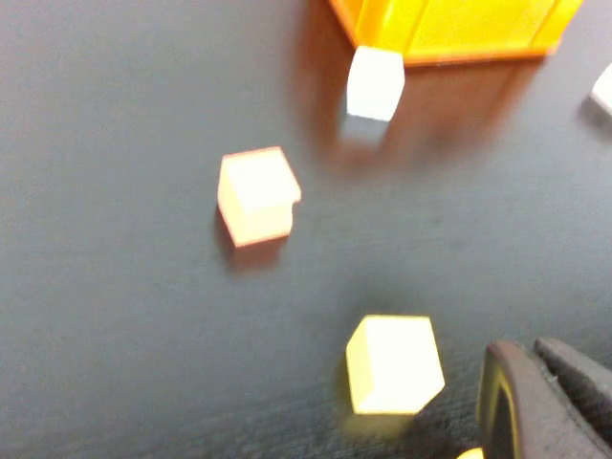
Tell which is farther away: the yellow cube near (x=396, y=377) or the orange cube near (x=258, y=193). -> The orange cube
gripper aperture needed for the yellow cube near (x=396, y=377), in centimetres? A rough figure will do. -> 5 cm
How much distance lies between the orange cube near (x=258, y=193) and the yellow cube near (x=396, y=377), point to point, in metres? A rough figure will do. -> 0.13 m
